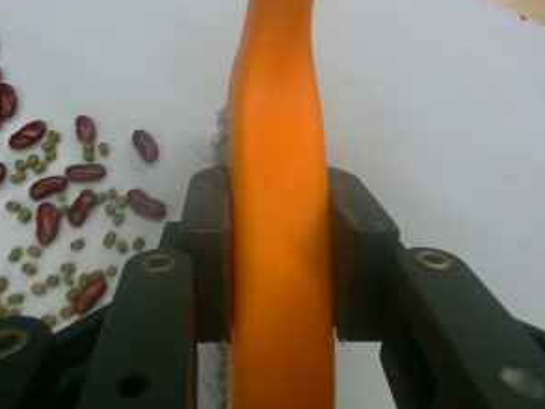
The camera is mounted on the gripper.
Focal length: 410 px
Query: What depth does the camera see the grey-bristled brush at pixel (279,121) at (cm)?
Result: roughly 7.8 cm
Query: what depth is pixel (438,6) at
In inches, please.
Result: roughly 9.7 in
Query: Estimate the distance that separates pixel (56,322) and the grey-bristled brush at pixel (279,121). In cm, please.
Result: roughly 11.9 cm
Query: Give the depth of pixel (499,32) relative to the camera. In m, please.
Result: roughly 0.250 m
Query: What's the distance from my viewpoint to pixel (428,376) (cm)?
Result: roughly 6.6 cm
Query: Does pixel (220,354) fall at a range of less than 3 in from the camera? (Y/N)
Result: N
